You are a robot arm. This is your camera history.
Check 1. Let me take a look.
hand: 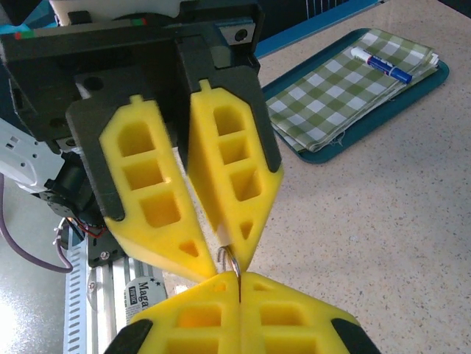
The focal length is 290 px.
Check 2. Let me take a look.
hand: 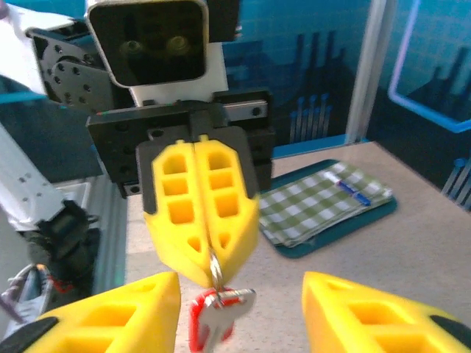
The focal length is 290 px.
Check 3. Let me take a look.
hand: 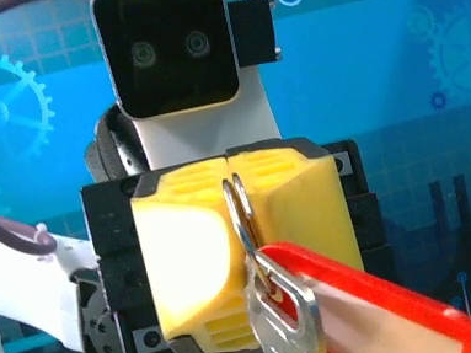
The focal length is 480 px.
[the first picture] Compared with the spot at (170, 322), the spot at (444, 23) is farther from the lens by 50.0 cm.
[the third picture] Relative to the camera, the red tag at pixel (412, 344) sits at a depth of 6.6 cm.
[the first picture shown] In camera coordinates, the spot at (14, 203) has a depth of 63.5 cm.
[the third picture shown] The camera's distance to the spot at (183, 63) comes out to 16.9 cm.
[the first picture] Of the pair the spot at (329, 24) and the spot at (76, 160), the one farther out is the spot at (329, 24).
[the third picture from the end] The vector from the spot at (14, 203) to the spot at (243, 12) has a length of 72.6 cm.
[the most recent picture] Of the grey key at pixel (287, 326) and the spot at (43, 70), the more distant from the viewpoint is the spot at (43, 70).
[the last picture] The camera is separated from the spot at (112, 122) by 24.9 cm.
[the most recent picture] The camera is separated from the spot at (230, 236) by 9.2 cm.
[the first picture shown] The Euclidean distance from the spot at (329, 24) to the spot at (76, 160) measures 61.9 cm.
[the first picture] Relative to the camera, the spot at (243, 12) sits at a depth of 11.9 cm.
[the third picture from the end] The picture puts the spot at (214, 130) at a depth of 9.6 cm.
